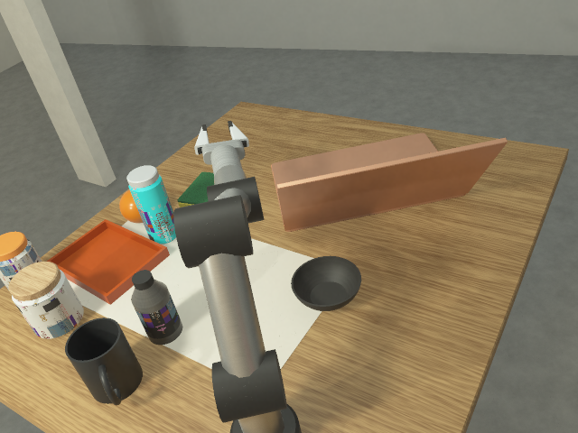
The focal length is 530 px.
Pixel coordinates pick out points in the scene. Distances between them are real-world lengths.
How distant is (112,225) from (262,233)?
0.316 metres

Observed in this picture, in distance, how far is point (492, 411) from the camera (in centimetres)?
141.7

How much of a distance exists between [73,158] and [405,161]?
2.210 m

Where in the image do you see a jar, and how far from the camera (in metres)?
(46, 299), 0.836 metres

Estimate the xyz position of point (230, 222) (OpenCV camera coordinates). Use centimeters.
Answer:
(-6.1, 0.6, 55.3)

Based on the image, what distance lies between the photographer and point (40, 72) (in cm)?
232.3

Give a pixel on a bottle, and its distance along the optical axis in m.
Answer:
[155,308], 0.793 m

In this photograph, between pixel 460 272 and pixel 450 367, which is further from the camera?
pixel 460 272

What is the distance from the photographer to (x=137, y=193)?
963mm

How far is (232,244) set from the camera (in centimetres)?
55.7

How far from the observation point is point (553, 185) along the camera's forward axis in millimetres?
1008

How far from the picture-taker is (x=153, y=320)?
2.640 feet

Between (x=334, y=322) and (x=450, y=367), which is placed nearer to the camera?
(x=450, y=367)

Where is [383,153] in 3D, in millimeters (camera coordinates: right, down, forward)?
(207, -137, 1161)

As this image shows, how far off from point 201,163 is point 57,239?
53.74 inches

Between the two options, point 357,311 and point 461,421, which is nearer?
point 461,421

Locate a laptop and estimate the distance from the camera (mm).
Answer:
[376, 179], 849 mm

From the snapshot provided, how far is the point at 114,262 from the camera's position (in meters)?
1.017

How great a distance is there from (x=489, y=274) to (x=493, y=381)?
773 millimetres

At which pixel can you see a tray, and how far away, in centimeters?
(108, 260), 102.4 centimeters

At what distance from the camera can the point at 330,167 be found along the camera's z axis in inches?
45.28
